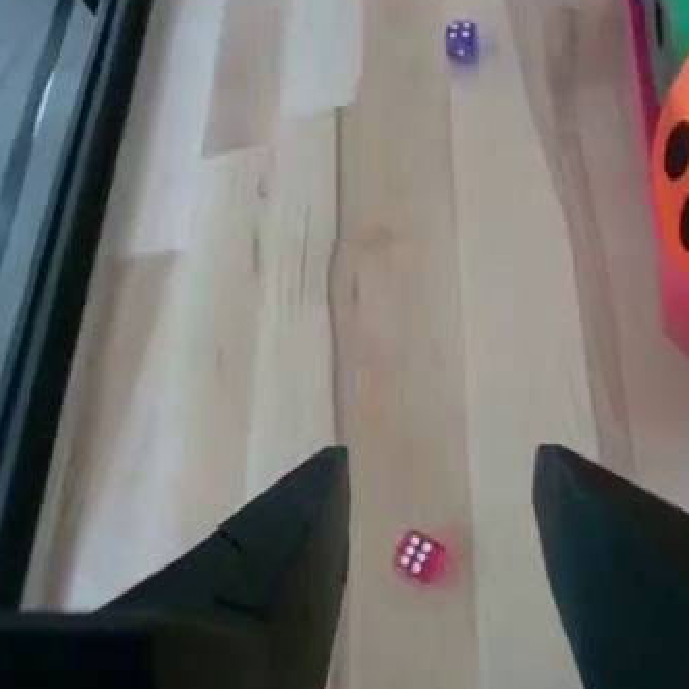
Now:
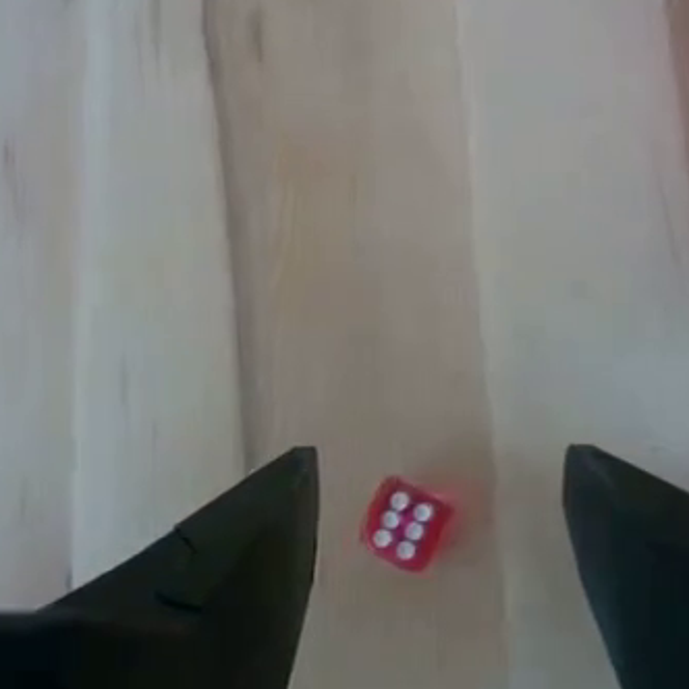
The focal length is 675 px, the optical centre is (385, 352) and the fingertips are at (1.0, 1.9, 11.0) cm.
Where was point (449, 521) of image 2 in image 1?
[443, 554]
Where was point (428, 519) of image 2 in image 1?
[430, 550]
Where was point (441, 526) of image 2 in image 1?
[438, 556]
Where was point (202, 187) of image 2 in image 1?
[320, 374]
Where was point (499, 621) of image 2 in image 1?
[471, 617]
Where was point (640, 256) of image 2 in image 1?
[558, 417]
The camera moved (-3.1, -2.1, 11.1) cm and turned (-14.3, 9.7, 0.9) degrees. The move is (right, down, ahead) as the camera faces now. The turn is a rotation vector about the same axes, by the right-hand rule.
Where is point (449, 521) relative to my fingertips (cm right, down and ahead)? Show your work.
Same point in image 1: (443, 554)
Lens distortion: small
Without the rotation = (443, 554) rotated by (14.3, -9.7, -0.9) degrees = (330, 379)
Parallax in y = 379 - 521 = -142 px
Pixels from centre = 379 - 352 = 27 px
Depth = (focal length × move down - pixels from centre × move ahead) / parallax = (675 × (-2.1) - 27 × 11.1) / (-142) = (-1417.5 - 299.7) / (-142) = -1717.2 / (-142) = 12.1 cm
Right of the camera = (x - centre x) × depth / focal length = (449 - 385) × 12.1 / 675 = 1.1 cm
Down from the camera = (y - centre y) × depth / focal length = (521 - 352) × 12.1 / 675 = 3.0 cm
From the fingertips = (right, down, depth) - fingertips = (1.1, 3.0, 12.1) - (1.0, 1.9, 11.0) = (0.1, 1.1, 1.1) cm
Between the fingers? maybe
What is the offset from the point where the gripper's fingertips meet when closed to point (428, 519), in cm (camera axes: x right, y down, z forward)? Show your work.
Same point in image 1: (430, 550)
Lens distortion: small
Without the rotation = (430, 550) rotated by (14.3, -9.7, -0.9) degrees = (317, 376)
Parallax in y = 376 - 519 = -143 px
Pixels from centre = 376 - 352 = 24 px
Depth = (focal length × move down - pixels from centre × move ahead) / parallax = (675 × (-2.1) - 24 × 11.1) / (-143) = (-1417.5 - 266.4) / (-143) = -1683.9 / (-143) = 11.8 cm
Right of the camera = (x - centre x) × depth / focal length = (428 - 385) × 11.8 / 675 = 0.8 cm
Down from the camera = (y - centre y) × depth / focal length = (519 - 352) × 11.8 / 675 = 2.9 cm
From the fingertips = (right, down, depth) - fingertips = (0.8, 2.9, 11.8) - (1.0, 1.9, 11.0) = (-0.2, 1.0, 0.8) cm
Between the fingers? maybe
